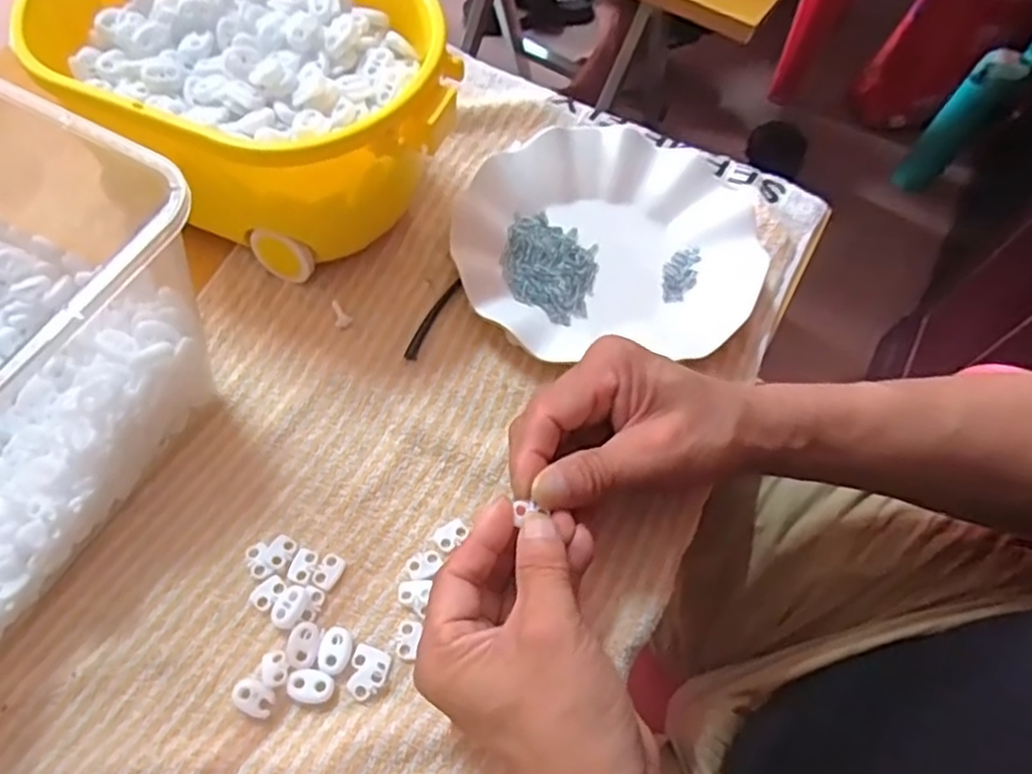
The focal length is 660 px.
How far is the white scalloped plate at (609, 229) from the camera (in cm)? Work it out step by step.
Opposite edges: (450, 251), (768, 253)
Physical size ≈ 19.8 cm
Size in pixels = √((768 - 450)² + (253 - 251)²) = 318 px
Depth = focal length × physical size / size in pixels = 660 × 19.8 / 318 = 41.1 cm
